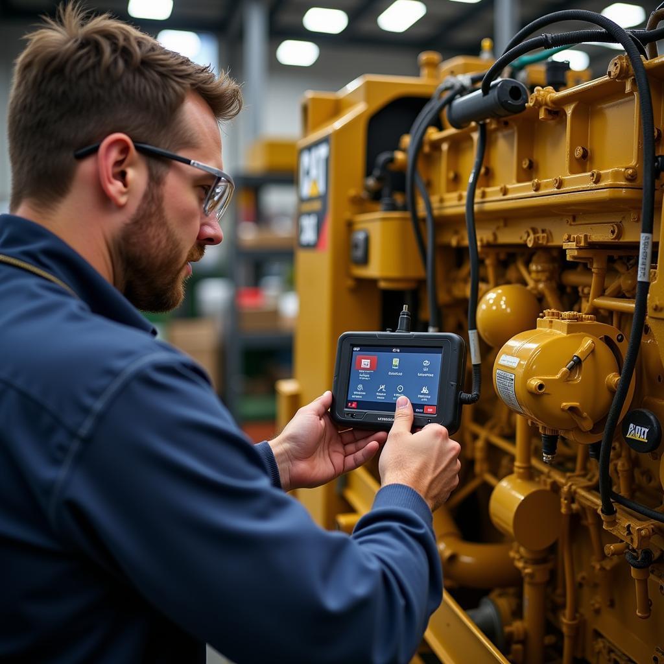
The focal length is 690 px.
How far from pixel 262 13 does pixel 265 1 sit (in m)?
0.11

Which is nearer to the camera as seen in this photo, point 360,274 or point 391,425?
point 391,425

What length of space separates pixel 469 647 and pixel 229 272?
407 centimetres

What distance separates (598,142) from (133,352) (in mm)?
975

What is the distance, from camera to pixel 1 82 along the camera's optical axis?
26.8 feet

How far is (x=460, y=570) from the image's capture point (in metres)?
1.90

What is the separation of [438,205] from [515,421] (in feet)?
2.09

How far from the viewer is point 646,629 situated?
4.75 feet

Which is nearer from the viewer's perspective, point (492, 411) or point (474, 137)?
point (474, 137)

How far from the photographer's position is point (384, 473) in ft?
3.44

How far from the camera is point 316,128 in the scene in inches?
109

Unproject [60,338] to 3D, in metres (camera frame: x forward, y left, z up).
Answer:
(0.77, 0.30, -0.01)

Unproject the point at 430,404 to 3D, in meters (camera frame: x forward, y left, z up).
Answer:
(1.26, -0.18, -0.13)

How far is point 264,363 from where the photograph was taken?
19.4ft

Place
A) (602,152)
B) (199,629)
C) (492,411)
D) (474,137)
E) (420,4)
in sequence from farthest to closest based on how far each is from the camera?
1. (420,4)
2. (492,411)
3. (474,137)
4. (602,152)
5. (199,629)

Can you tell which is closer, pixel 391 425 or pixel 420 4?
pixel 391 425

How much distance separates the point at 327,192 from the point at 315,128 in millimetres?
503

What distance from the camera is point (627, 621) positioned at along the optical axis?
4.98 ft

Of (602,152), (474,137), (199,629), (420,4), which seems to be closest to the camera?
(199,629)

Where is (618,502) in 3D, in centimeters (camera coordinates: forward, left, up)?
(125, -52, -31)

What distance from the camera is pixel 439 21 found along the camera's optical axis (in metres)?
7.77

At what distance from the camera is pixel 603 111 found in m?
1.28

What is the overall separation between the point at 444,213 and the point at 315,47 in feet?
24.9
